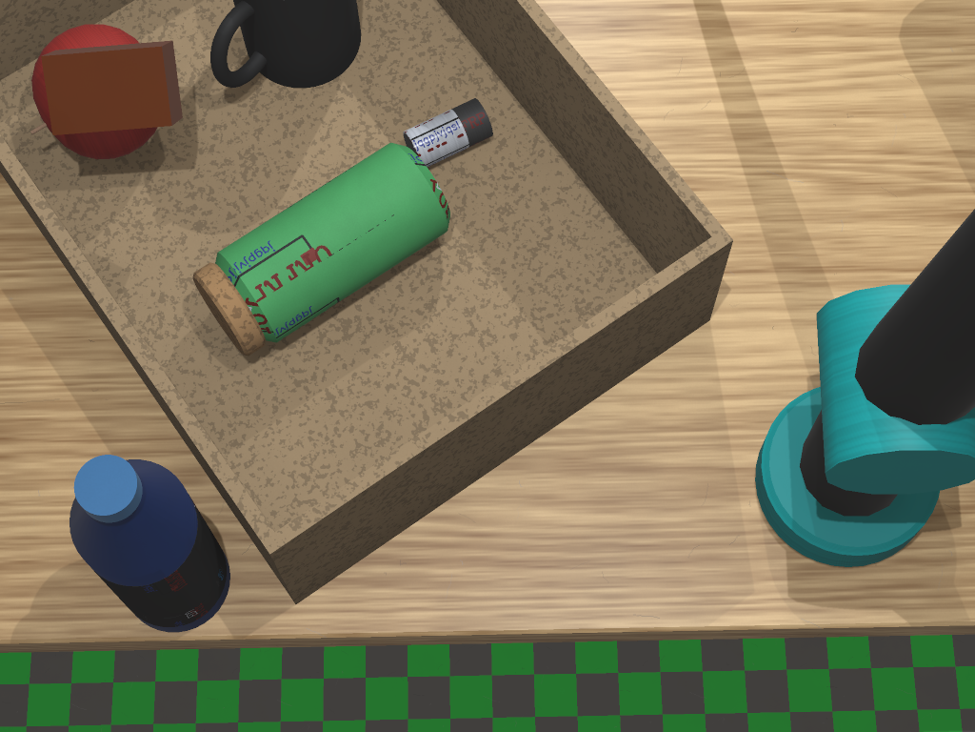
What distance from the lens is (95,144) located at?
1.07 metres

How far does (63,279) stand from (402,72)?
9.80 inches

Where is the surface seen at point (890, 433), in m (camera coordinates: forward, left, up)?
(0.854, -0.192, -0.032)

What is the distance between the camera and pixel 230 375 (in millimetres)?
1076

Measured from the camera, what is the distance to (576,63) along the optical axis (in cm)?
101.3

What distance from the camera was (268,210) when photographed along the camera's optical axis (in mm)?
1113

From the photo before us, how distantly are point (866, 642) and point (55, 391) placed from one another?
0.99 metres

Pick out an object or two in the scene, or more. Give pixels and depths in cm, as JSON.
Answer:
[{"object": "bottle", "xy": [149, 542], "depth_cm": 88.5}, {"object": "block", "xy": [112, 88], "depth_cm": 102.0}]

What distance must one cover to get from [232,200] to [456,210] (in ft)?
0.46

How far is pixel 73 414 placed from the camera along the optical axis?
1072 mm

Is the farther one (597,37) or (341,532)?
(597,37)

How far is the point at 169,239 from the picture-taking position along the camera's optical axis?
3.630 ft

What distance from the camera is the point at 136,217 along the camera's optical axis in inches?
43.77

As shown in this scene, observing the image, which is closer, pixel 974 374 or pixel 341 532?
pixel 974 374

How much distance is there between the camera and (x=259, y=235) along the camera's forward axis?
1043 mm

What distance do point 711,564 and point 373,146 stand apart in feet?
1.10

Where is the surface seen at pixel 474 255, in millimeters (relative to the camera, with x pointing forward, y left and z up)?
(1101, 8, 67)

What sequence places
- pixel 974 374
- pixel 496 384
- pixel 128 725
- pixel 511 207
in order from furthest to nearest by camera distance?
pixel 128 725 → pixel 511 207 → pixel 496 384 → pixel 974 374
